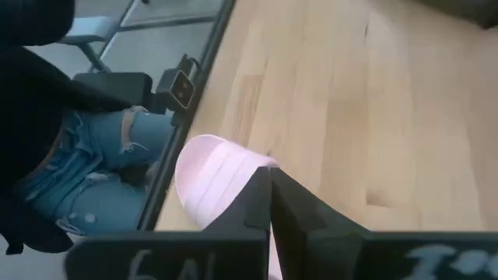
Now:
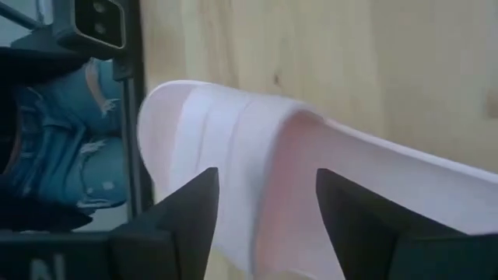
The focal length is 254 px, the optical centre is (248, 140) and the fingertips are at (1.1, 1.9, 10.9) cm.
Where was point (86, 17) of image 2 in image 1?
[177, 88]
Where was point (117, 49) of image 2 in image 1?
[183, 108]
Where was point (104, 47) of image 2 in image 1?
[178, 105]
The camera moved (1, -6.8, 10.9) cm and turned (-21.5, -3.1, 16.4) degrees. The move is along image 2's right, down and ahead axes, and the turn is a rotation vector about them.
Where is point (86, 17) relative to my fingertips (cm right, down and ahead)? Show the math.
Same point in image 1: (177, 88)
Lens distortion: small
With the camera's turn undone = (177, 88) rotated by (21.5, 3.1, -16.4) degrees = (154, 3)
Disparity in x = 154 - 86 = 68 px
Pixels from centre = 154 - 248 = -94 px
Depth = (focal length * move right - pixels from centre * move ahead) / disparity = (254 * 1 - (-94) * 10.9) / 68 = (254 - (-1024.6)) / 68 = 1278.6 / 68 = 18.8 cm
Right of the camera ≈ -12.2 cm
Down from the camera ≈ -9.2 cm
From the fingertips = (right, down, depth) - fingertips = (-12.2, -9.2, 18.8) - (1.1, 1.9, 10.9) = (-13.3, -11.1, 7.9) cm
If I closed now, would that point be between the fingertips? no
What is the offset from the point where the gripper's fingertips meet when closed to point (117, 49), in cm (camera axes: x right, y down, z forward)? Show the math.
Same point in image 1: (183, 108)
Lens distortion: small
With the camera's turn undone = (183, 108) rotated by (21.5, 3.1, -16.4) degrees = (169, 25)
Disparity in x = 169 - 117 = 52 px
Pixels from centre = 169 - 248 = -79 px
Depth = (focal length * move right - pixels from centre * move ahead) / disparity = (254 * 1 - (-79) * 10.9) / 52 = (254 - (-861.1)) / 52 = 1115.1 / 52 = 21.4 cm
Right of the camera = (x - centre x) * depth / focal length = (117 - 248) * 21.4 / 254 = -11.0 cm
Down from the camera = (y - centre y) * depth / focal length = (49 - 140) * 21.4 / 254 = -7.7 cm
From the fingertips = (right, down, depth) - fingertips = (-11.0, -7.7, 21.4) - (1.1, 1.9, 10.9) = (-12.1, -9.6, 10.5) cm
If I closed now, would that point be between the fingertips? no
